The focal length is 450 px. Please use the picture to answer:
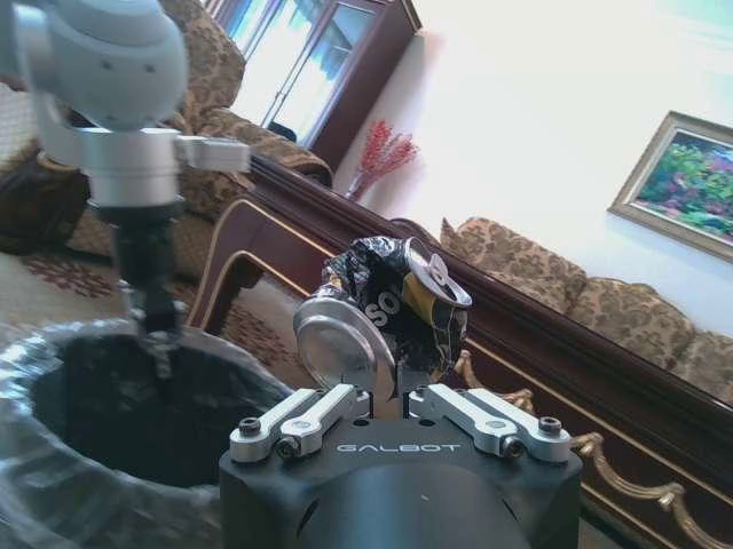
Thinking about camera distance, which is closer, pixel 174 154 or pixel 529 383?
pixel 174 154

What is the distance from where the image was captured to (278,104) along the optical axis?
322.5cm

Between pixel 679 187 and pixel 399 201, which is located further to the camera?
pixel 399 201

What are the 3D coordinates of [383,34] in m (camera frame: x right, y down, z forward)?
(0.151, -1.653, 3.024)

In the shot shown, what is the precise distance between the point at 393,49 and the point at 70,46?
3285 millimetres

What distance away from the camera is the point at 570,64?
280.1cm

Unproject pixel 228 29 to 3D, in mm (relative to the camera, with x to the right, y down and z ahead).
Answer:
(-1050, -1975, 3524)

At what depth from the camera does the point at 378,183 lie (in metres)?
3.214

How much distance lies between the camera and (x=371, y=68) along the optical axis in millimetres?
3105

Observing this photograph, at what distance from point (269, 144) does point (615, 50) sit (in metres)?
2.300

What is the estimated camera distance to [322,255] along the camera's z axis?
86.7 cm

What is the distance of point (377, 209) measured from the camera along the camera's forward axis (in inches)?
124.80

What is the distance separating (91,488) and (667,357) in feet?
8.069

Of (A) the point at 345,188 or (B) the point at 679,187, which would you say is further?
(A) the point at 345,188

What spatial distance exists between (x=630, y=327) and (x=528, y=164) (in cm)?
118.4

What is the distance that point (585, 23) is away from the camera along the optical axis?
9.215ft

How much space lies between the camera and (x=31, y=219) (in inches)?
41.99
